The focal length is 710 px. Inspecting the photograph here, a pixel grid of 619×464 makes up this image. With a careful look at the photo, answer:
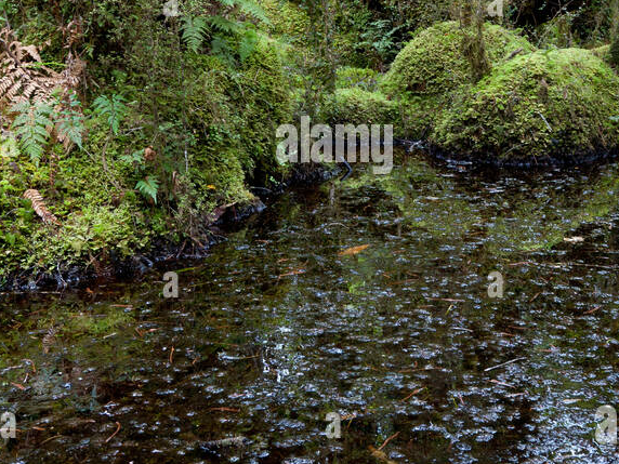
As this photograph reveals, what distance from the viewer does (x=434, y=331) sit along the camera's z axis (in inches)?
180

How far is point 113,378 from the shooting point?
4.01m

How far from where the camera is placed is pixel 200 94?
6755 mm

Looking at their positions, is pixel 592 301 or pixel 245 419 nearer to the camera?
pixel 245 419

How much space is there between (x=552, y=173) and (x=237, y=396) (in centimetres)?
667

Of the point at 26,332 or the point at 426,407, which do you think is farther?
the point at 26,332

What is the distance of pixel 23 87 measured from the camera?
580 centimetres

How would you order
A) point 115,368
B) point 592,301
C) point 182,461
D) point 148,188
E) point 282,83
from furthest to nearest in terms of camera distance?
point 282,83
point 148,188
point 592,301
point 115,368
point 182,461

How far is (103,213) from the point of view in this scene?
585cm

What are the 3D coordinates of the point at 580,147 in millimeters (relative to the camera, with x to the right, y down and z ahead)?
(3846, -1204, 9882)

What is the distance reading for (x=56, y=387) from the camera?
391 cm

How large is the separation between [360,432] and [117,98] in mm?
3882

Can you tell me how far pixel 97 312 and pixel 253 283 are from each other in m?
1.14

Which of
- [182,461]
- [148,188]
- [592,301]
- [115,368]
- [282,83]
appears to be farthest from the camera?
[282,83]

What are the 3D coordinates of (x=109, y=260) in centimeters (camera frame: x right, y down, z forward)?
(-157, 21, 567)

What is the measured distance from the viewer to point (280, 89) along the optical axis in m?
8.38

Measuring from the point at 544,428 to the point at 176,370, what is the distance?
200cm

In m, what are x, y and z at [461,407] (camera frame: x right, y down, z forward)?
(0.78, 0.90, 3.67)

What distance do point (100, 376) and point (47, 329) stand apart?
2.87 ft

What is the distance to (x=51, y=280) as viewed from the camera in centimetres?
545

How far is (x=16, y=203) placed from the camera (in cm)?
560

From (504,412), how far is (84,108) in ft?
14.4

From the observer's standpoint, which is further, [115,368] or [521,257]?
[521,257]
